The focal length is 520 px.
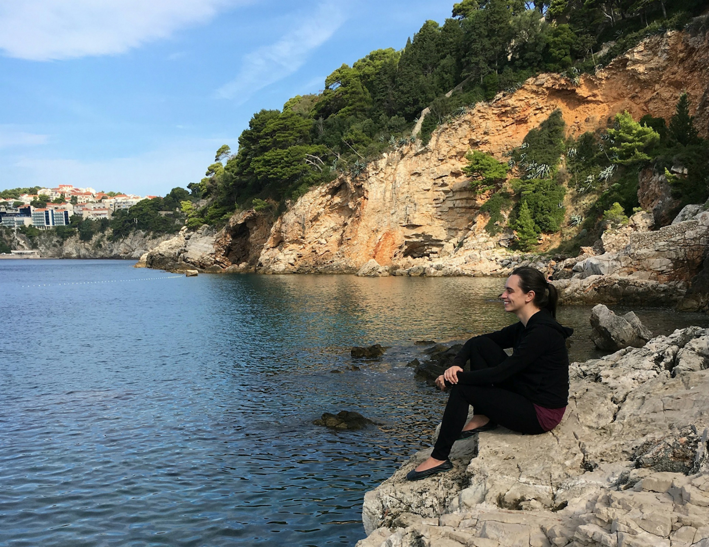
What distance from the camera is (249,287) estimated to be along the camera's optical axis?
145 ft

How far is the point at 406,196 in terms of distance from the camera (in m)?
54.7

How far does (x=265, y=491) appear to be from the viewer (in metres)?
7.82

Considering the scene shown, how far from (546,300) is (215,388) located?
10.6 metres

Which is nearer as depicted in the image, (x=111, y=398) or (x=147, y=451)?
(x=147, y=451)

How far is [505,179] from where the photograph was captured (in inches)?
2039

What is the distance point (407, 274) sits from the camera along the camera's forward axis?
49781mm

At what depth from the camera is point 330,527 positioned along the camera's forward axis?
22.2ft

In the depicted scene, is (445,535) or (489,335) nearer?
(445,535)

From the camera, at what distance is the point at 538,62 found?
5197cm

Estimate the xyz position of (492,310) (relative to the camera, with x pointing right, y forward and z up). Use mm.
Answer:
(6787, 25688, -1800)

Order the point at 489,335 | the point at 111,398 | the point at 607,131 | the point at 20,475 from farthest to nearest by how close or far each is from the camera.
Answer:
the point at 607,131
the point at 111,398
the point at 20,475
the point at 489,335

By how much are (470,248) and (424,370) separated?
120ft

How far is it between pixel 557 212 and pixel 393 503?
45.9m

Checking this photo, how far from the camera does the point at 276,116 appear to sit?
6762cm

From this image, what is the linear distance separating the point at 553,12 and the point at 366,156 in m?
25.0

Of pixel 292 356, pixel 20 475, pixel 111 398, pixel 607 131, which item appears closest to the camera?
pixel 20 475

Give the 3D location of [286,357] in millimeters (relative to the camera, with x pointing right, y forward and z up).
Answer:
(-2309, 17750, -2848)

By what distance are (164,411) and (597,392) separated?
9.44m

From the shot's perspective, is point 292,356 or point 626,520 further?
point 292,356

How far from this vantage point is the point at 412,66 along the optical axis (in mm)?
62250

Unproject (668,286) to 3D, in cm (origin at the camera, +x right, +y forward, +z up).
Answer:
(1408, 2347, -57)

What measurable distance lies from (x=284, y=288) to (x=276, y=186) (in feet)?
96.3
